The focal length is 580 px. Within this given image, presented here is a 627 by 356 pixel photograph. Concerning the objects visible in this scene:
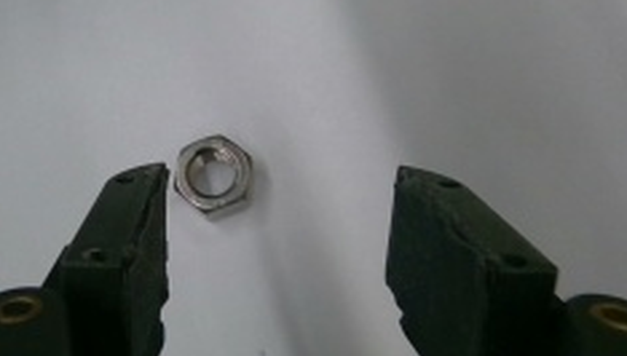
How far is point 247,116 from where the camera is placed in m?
0.175

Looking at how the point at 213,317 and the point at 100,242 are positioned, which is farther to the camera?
the point at 213,317

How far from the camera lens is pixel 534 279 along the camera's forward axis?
75 mm

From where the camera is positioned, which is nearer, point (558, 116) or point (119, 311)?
point (119, 311)

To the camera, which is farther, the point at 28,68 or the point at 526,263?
the point at 28,68

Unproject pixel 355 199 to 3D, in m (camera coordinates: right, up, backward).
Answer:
(0.011, -0.006, -0.170)

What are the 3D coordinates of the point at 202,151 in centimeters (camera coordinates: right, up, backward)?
(-3.2, 0.8, -16.5)

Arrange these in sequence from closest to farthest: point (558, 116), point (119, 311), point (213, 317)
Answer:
point (119, 311) < point (213, 317) < point (558, 116)

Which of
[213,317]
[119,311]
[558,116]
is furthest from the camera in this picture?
[558,116]

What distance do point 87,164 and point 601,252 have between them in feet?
0.480

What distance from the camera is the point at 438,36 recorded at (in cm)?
18.6

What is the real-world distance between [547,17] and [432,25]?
0.034 meters

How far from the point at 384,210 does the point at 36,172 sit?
10.4cm

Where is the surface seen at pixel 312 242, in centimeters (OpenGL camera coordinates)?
(-0.1, -1.8, -16.6)

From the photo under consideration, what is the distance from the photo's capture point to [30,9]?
0.182 metres

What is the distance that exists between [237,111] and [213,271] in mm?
49

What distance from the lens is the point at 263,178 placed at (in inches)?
6.71

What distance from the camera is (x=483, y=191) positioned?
0.565ft

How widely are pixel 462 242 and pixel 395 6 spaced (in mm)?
123

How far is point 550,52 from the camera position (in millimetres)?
186

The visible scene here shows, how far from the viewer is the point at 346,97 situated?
179 mm

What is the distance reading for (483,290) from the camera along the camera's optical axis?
0.248ft

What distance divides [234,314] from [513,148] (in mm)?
92
